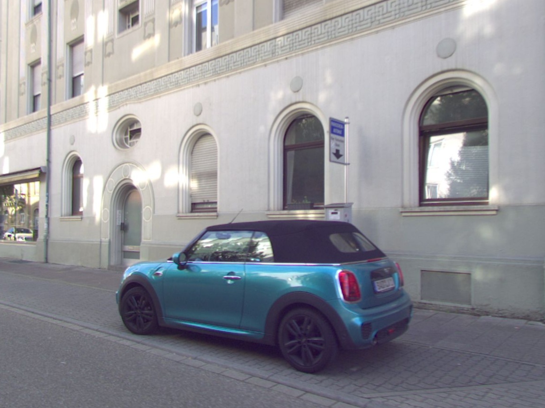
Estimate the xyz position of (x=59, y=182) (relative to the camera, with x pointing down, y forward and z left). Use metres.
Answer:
(-0.72, 15.59, 7.25)

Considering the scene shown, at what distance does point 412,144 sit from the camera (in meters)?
8.00

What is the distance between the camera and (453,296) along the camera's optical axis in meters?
7.38

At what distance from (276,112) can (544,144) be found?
192 inches

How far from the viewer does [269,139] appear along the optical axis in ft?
32.4

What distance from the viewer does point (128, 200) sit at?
44.3ft

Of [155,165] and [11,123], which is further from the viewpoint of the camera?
[11,123]

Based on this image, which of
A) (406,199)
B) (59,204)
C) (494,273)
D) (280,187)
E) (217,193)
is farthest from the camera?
(59,204)

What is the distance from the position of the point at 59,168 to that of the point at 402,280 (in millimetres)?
13802

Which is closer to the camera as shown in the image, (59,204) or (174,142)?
(174,142)

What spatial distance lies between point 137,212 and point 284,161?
17.7 ft

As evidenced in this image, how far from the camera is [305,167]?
38.0ft

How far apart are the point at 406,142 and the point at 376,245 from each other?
3.28m

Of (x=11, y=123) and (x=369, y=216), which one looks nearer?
(x=369, y=216)

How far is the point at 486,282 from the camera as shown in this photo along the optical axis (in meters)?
7.04

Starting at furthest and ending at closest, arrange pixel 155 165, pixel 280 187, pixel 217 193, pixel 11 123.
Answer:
pixel 11 123 > pixel 155 165 > pixel 217 193 > pixel 280 187

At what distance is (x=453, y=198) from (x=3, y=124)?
59.5 ft

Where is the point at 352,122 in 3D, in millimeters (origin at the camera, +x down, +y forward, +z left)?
(-1413, 8479, -1411)

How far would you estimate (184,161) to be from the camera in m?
11.7

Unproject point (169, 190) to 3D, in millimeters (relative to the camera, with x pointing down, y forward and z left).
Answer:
(-335, 11859, 2656)

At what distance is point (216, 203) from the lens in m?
11.4

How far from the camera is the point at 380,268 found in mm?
4684

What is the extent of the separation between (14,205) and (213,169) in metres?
15.3
